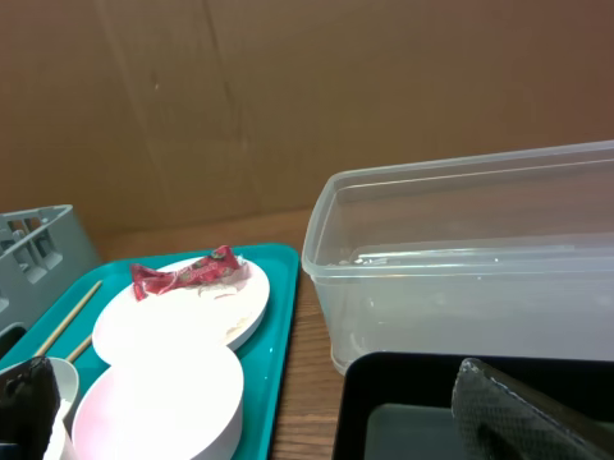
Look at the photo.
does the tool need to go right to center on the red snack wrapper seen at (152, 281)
no
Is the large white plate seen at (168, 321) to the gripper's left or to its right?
left
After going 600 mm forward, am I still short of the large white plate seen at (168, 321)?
no
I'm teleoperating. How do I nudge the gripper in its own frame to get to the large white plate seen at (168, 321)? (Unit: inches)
left by 3.6 in / down by 7.9 in / forward by 11.2 in
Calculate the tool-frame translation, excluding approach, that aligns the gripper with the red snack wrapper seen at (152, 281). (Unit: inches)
left by 4.6 in / down by 7.1 in
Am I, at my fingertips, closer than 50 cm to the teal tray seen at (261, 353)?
yes
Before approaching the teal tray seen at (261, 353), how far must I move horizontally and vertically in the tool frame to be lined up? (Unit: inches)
right by 0.2 in / down by 7.2 in
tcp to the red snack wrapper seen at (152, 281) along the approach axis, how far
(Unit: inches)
13.0 in
